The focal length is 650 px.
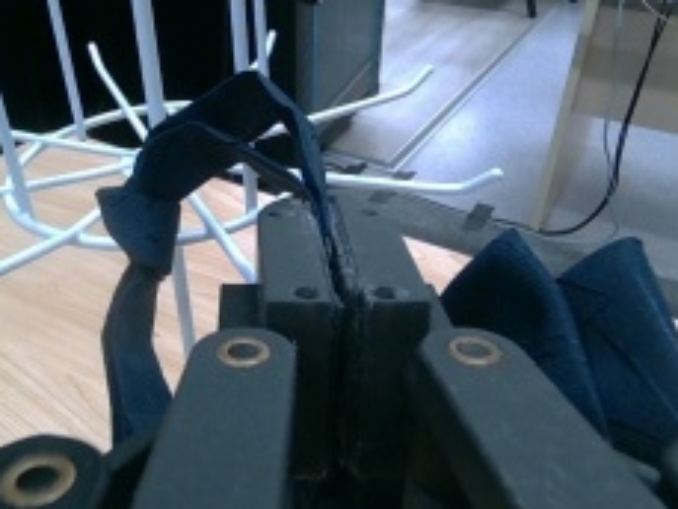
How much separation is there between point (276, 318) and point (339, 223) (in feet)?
0.09

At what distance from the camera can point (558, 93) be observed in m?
2.30

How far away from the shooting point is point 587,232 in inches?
65.47

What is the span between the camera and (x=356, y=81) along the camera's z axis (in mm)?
2070

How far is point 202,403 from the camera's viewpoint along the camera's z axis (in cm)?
6.3

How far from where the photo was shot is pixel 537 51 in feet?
8.63

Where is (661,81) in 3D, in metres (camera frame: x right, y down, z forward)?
(0.637, -0.347, 1.336)

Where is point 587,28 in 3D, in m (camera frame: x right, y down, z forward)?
(0.499, -0.461, 1.338)

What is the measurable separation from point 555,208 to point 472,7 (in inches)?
68.03

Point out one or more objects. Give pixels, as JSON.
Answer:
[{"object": "bow", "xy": [590, 309]}]

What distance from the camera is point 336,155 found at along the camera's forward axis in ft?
6.31

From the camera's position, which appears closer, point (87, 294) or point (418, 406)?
point (418, 406)

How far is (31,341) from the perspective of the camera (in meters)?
0.41

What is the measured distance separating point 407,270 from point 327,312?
0.043 ft

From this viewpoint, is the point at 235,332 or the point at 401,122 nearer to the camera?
the point at 235,332

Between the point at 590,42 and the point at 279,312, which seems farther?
the point at 590,42

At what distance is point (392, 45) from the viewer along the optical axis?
8.756 feet

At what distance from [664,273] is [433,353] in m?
1.63
